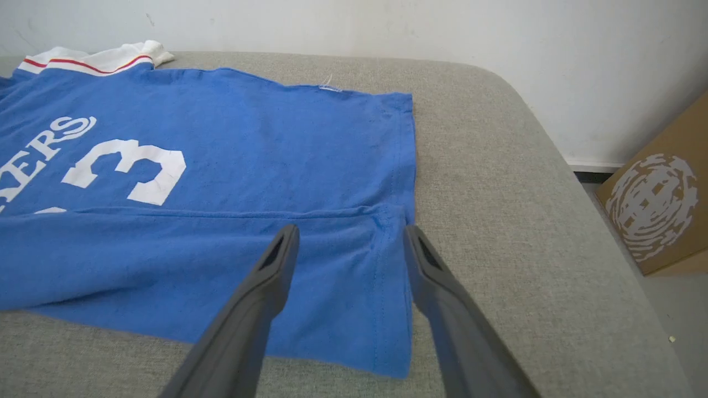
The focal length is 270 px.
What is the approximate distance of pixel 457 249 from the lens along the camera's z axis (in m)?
0.19

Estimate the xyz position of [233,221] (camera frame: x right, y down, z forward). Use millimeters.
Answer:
(-81, 17, 185)

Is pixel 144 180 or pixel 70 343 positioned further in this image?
pixel 144 180

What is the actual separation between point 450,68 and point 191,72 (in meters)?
0.33

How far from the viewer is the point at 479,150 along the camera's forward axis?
25.8 cm

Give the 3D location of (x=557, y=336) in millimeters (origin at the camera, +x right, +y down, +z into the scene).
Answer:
(128, 88, 165)

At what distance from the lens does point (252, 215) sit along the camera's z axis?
188 mm

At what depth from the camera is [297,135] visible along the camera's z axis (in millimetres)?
243

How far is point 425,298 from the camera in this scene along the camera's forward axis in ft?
0.27

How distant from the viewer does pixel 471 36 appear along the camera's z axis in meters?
0.46

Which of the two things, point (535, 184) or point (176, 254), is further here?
point (535, 184)

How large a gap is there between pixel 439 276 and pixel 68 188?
0.26 meters

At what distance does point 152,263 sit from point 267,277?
5.11 inches

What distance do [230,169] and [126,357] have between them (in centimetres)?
13.3

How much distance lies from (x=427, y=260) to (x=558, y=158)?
27.7cm

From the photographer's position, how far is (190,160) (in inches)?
8.44

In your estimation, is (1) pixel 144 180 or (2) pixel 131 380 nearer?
(2) pixel 131 380

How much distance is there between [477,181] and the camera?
23.2 cm

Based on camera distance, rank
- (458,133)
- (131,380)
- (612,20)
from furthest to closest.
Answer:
(612,20)
(458,133)
(131,380)

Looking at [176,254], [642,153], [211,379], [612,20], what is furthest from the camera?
[642,153]

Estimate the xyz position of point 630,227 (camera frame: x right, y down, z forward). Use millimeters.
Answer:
(638, 70, 597)

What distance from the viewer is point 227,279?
16.3 cm

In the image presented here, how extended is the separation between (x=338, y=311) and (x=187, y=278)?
92 millimetres
